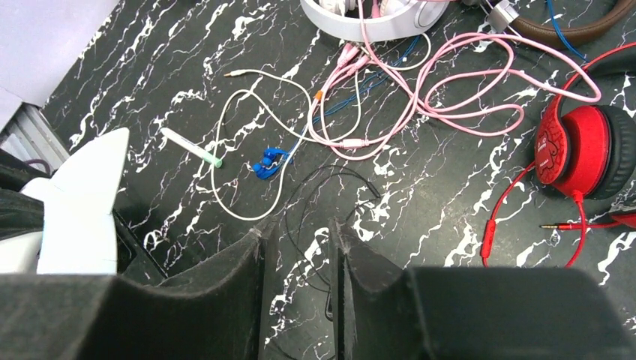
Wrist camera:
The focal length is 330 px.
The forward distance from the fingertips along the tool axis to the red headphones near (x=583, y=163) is 11 cm.
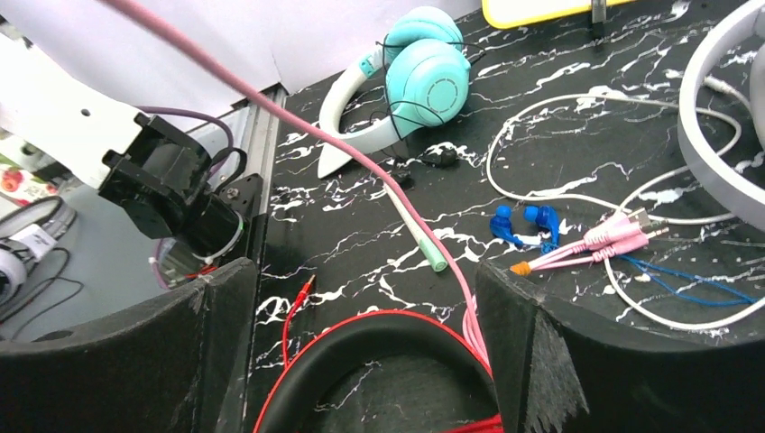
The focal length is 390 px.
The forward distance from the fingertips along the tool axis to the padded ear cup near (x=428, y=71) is 26 cm.
